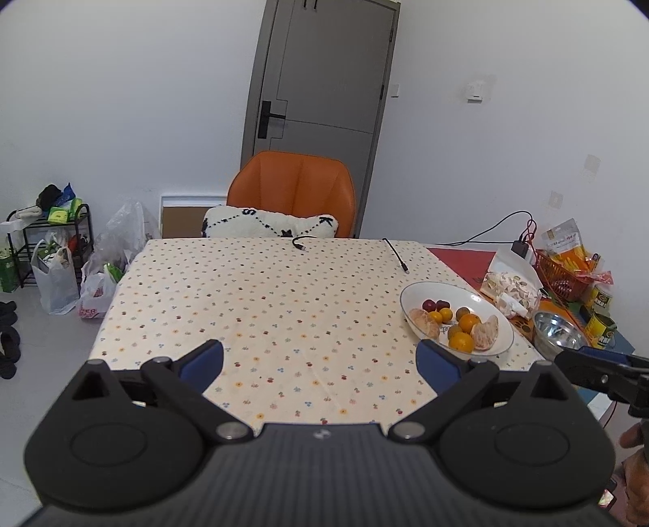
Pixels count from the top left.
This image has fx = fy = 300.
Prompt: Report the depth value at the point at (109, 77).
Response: 46.0 in.

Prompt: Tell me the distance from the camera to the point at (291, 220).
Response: About 41.8 in from the camera.

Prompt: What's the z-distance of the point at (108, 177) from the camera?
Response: It's about 57.4 in away.

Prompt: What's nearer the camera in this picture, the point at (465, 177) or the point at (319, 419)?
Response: Closer: the point at (319, 419)

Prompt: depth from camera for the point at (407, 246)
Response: Around 31.8 in.

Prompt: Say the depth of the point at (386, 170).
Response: About 72.8 in.

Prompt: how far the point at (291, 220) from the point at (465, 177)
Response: The distance is about 32.3 in.

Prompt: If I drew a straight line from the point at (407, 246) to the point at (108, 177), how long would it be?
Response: Straight line: 69.3 in.

